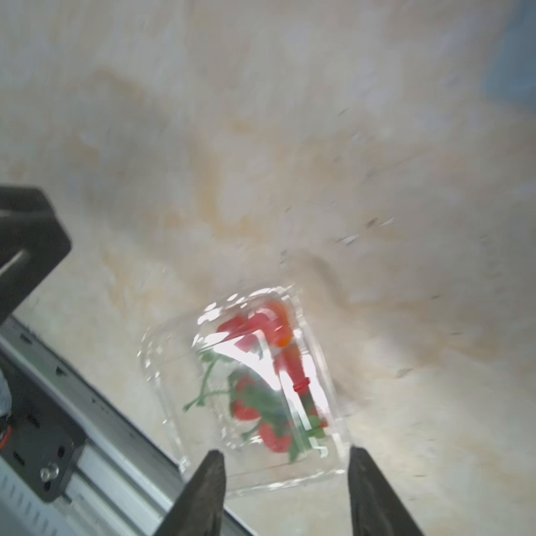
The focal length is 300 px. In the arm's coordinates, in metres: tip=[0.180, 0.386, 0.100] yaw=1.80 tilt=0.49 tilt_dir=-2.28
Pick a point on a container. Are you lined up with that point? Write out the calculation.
Container: at (233, 362)
Going straight down, the gripper lands at: (334, 362)
Error right in the image ≈ -0.065 m
Error up in the image ≈ -0.006 m
Image right, in the arm's axes = (cos(yaw), sin(yaw)) = (cos(1.80), sin(1.80)) = (-0.227, 0.974)
Image up, in the arm's axes = (-sin(yaw), cos(yaw)) = (-0.974, -0.227)
Move = error right × image right + error up × image up = -0.065 × (-0.227, 0.974) + (-0.006) × (-0.974, -0.227) = (0.021, -0.062) m
Target = tip + move = (0.180, 0.386) + (0.021, -0.062) = (0.201, 0.324) m
Length of the move = √(0.021² + (-0.062)²) = 0.065 m
Lined up (within 0.02 m)? 0.065 ≥ 0.02, so no
